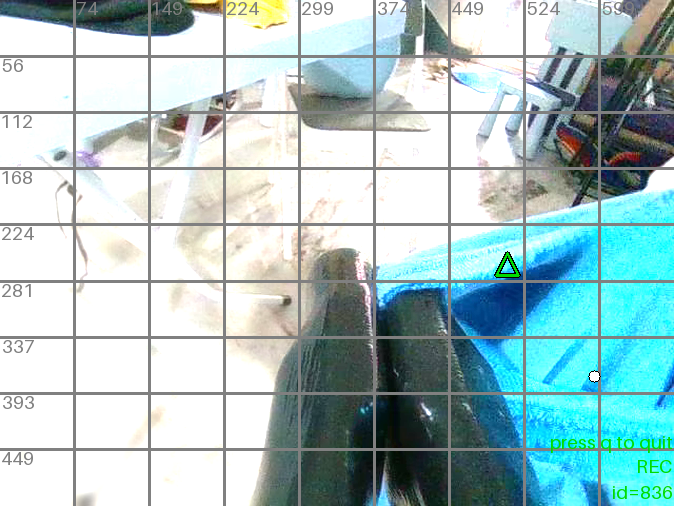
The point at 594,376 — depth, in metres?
0.101
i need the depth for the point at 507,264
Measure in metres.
0.081
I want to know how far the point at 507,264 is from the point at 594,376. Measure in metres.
0.045
